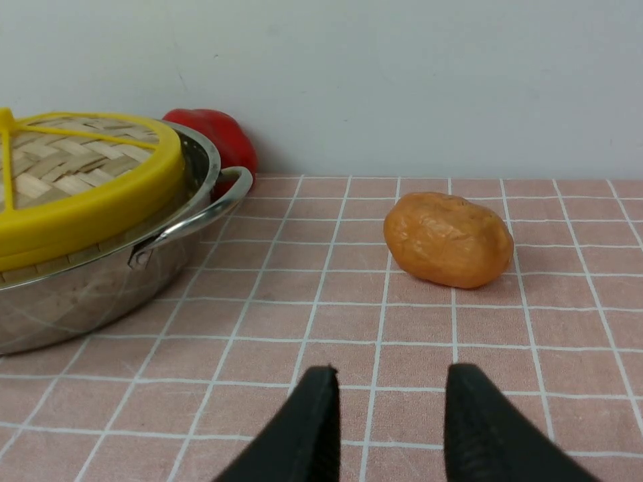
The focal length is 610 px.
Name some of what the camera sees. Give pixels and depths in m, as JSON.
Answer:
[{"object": "pot", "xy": [63, 301], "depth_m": 0.294}]

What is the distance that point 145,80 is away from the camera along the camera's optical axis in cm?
49.0

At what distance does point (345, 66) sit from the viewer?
451 mm

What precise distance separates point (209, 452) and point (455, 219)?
0.172 meters

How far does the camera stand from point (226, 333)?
0.331 m

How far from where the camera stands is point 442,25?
1.378ft

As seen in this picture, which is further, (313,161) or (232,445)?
(313,161)

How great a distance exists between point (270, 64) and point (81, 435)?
29.4 centimetres

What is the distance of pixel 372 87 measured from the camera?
17.96 inches

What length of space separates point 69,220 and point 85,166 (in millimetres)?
52

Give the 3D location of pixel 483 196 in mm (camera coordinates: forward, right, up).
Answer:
(439, 118, 33)

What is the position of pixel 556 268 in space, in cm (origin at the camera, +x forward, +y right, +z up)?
(35.6, 14.1, -1.7)

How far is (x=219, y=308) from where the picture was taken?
0.348 metres

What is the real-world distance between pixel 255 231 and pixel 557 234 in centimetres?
20.1

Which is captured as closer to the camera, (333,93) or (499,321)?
(499,321)

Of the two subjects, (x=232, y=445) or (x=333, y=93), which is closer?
(x=232, y=445)

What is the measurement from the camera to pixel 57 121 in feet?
1.283

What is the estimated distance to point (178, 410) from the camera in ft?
0.939
